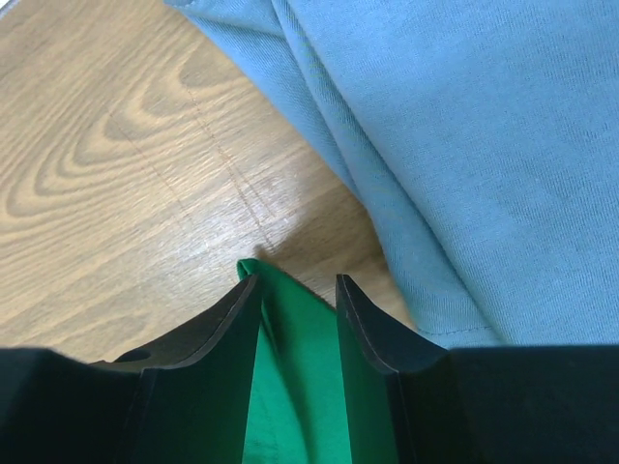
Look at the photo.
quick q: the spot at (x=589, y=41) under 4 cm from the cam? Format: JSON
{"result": false}
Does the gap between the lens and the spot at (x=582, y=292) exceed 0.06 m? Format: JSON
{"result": true}
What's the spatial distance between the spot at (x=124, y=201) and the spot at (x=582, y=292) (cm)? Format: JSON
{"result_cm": 18}
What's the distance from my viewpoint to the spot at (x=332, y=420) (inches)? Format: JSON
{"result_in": 7}
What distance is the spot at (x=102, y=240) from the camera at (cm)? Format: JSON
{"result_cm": 17}
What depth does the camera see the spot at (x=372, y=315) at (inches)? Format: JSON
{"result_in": 4}
